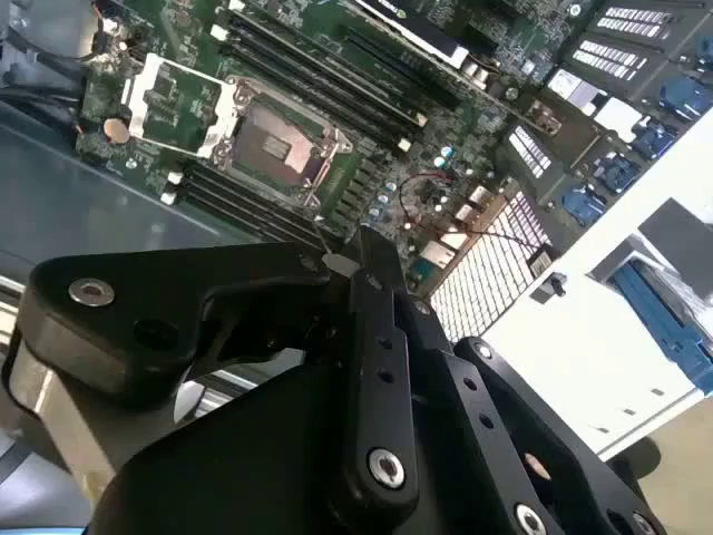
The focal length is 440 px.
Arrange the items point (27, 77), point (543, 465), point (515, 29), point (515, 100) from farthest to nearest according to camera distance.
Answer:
1. point (27, 77)
2. point (515, 100)
3. point (515, 29)
4. point (543, 465)

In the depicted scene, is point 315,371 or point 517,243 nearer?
point 315,371

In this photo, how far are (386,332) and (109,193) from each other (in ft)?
1.086

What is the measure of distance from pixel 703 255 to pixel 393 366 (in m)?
0.270

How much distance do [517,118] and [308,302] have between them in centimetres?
26.7

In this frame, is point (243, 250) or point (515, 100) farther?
point (515, 100)

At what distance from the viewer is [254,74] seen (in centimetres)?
30.9

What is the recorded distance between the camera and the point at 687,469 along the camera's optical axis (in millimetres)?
1843

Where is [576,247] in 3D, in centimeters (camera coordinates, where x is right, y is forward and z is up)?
(10.1, 20.1, 0.9)

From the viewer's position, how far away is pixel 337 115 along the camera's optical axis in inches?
12.56

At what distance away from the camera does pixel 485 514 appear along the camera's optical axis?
2.57 inches

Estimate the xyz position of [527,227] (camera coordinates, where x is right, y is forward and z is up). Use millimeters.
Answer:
(104, 267, 23)

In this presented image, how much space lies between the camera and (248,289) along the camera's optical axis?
88 millimetres

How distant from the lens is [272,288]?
0.308ft

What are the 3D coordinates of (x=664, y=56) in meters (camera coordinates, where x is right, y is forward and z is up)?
(0.138, 0.195, 0.094)

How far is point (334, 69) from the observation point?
0.303 meters

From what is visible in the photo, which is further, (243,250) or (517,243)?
(517,243)

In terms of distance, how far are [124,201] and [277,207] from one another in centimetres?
12.2

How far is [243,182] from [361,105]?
0.114 metres

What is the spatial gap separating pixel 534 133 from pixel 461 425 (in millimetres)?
247

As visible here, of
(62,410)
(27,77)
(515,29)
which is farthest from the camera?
(27,77)

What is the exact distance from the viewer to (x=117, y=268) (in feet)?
0.257

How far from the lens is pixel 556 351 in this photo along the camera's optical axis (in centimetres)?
46.2
